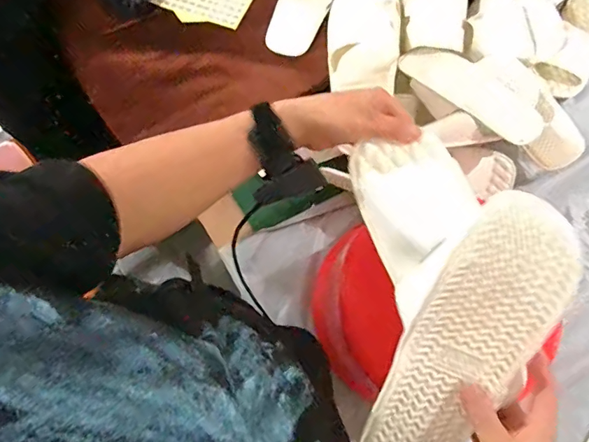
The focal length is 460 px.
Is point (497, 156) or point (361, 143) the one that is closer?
point (361, 143)

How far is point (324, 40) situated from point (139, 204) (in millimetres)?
471

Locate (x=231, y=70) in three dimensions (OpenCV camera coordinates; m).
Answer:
(-0.105, -0.252, 0.762)

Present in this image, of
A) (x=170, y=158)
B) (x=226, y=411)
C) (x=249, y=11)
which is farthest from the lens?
(x=249, y=11)

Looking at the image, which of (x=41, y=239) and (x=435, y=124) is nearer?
(x=41, y=239)

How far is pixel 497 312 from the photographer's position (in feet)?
1.25

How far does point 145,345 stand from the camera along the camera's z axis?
0.26m

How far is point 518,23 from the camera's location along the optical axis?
76.8 centimetres

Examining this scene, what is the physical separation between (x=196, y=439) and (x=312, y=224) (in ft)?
1.86

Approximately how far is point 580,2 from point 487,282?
0.78 m

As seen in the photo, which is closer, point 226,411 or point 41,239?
point 226,411

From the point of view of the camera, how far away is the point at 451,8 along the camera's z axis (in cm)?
74.1

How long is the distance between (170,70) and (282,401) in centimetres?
58.0

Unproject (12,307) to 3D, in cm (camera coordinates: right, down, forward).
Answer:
(-13.8, 4.2, 23.4)

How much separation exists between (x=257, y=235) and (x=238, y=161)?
1.157ft

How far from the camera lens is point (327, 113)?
17.74 inches

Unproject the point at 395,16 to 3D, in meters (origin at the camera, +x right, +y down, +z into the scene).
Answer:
(0.160, -0.324, 0.711)

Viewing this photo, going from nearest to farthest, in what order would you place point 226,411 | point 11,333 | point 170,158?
point 11,333, point 226,411, point 170,158

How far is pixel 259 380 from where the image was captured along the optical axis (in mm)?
346

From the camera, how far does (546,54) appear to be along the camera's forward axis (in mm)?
768

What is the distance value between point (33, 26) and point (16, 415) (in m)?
1.24

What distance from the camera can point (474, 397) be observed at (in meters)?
0.41

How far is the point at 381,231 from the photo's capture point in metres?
0.45
